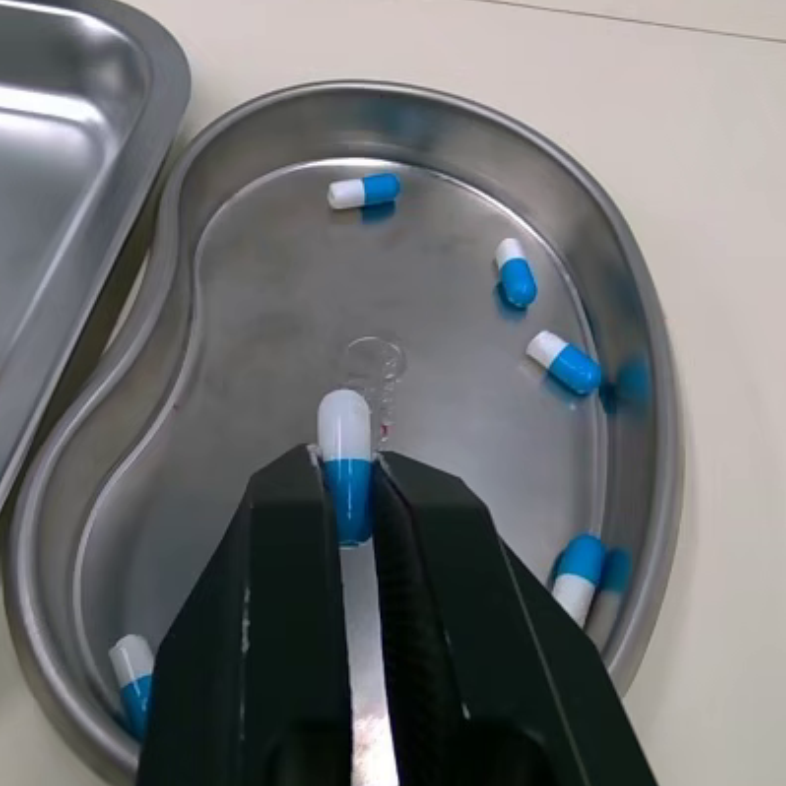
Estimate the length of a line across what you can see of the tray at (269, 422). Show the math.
Actual size ~ 13.1 cm
Endpoints: (33, 465), (669, 350)
Size in pixels = sqrt((669 - 33)**2 + (465 - 350)**2) = 646 px
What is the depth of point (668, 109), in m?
0.235
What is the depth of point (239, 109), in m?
0.200
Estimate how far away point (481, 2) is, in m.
0.265
